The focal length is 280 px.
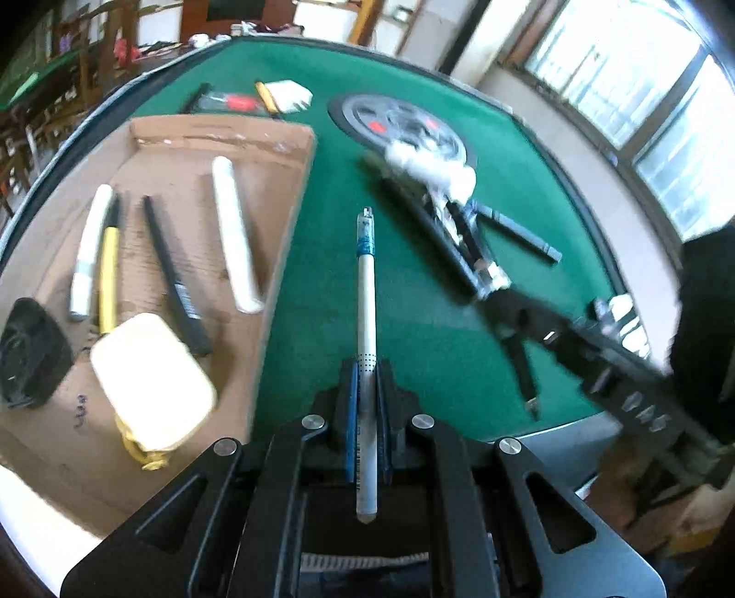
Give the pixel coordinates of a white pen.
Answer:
(365, 295)

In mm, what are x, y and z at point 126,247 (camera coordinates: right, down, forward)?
(-162, -37, 141)

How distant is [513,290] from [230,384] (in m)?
0.15

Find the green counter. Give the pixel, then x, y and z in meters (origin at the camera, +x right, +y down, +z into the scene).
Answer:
[414, 331], at (0.034, 0.020, 0.190)

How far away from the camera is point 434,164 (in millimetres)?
238

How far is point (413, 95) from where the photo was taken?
427mm

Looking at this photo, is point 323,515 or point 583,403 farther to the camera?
point 583,403

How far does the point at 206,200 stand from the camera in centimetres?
18.0

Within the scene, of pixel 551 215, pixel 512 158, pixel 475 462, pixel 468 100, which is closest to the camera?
pixel 475 462

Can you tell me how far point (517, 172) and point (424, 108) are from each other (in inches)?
7.67

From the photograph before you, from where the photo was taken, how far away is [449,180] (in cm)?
23.6

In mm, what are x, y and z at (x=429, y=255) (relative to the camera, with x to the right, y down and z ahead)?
(54, -39, 229)

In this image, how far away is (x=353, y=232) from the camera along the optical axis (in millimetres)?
215

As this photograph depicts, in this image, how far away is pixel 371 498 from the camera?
0.291ft

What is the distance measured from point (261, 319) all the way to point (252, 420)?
0.06 meters

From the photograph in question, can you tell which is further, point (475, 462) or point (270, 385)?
point (270, 385)

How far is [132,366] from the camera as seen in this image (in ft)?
0.30

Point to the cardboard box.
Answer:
[293,192]

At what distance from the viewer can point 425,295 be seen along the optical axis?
20.8 cm

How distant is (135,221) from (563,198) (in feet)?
2.12
